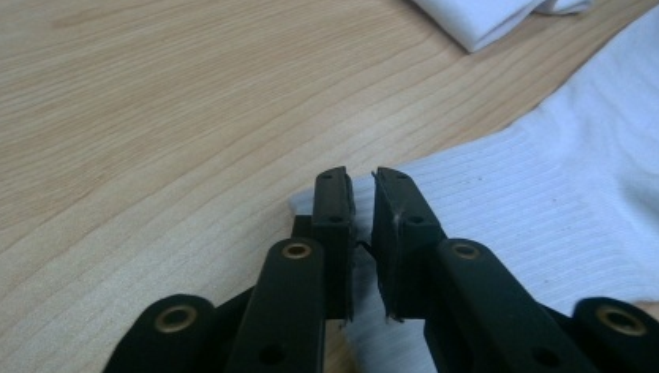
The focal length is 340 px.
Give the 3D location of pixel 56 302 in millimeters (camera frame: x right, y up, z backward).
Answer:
(-83, -35, -103)

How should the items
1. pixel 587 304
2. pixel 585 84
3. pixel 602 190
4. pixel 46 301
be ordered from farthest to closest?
pixel 585 84 → pixel 602 190 → pixel 46 301 → pixel 587 304

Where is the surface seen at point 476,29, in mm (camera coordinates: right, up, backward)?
(66, 71, -153)

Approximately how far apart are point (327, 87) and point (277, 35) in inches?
1.55

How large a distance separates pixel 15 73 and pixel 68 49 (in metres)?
0.022

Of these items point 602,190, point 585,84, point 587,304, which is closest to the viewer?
point 587,304

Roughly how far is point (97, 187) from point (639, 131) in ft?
0.702

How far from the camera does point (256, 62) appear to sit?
0.152 m

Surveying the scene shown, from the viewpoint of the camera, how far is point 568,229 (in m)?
0.119

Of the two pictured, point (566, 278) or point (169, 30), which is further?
point (169, 30)

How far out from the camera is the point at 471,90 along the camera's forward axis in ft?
0.499

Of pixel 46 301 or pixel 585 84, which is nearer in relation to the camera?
pixel 46 301

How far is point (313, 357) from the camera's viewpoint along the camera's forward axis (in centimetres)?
4.5

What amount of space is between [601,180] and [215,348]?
14.4 centimetres

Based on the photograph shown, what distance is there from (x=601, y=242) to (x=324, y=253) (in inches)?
4.13

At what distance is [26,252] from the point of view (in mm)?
109

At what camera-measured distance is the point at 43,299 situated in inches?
4.05

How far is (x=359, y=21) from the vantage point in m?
0.169

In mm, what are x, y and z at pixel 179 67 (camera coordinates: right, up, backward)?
(-65, 52, -148)

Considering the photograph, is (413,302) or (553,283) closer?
(413,302)

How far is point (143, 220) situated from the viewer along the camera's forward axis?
0.380ft

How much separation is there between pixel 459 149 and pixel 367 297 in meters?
0.072

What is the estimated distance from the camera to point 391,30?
0.167 metres
